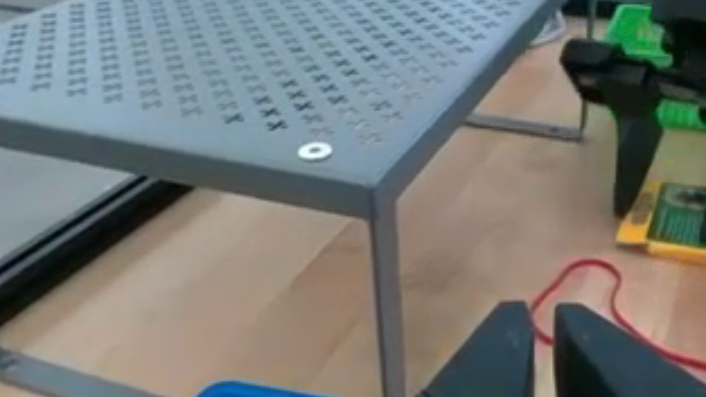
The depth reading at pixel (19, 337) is 37.6 centimetres.
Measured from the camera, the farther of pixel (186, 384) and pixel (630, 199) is pixel (630, 199).
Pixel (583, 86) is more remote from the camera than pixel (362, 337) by 9.2 centimetres.
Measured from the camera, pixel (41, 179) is 234.0 centimetres away.
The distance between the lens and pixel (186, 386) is 33.3 centimetres.
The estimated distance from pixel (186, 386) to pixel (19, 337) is 9.6 centimetres.
